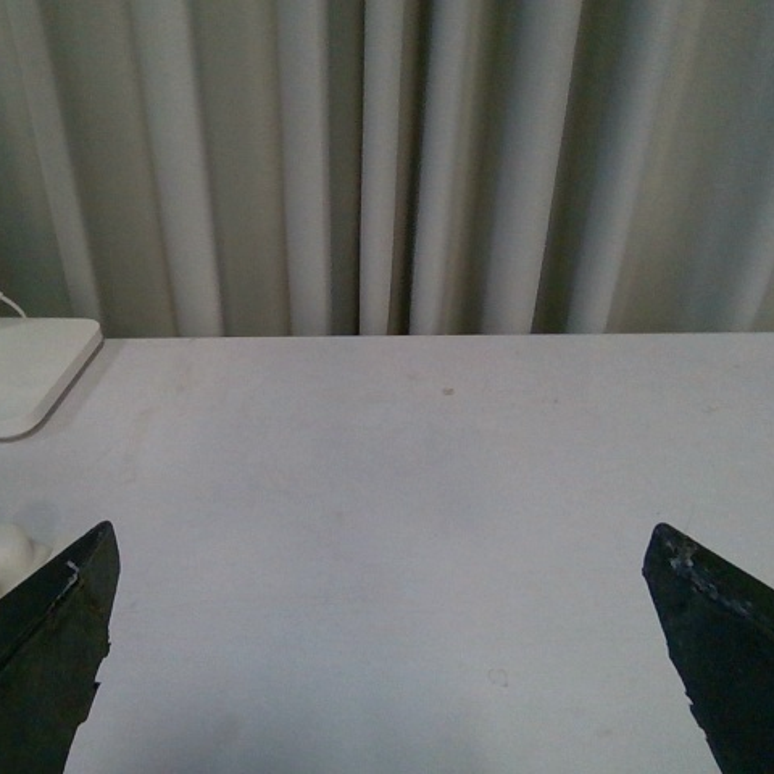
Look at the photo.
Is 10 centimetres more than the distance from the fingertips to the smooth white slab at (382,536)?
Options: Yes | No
No
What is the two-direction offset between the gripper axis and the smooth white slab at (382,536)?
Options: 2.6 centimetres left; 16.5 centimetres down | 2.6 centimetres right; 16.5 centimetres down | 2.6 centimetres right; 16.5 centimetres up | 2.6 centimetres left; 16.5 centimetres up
2.6 centimetres right; 16.5 centimetres down
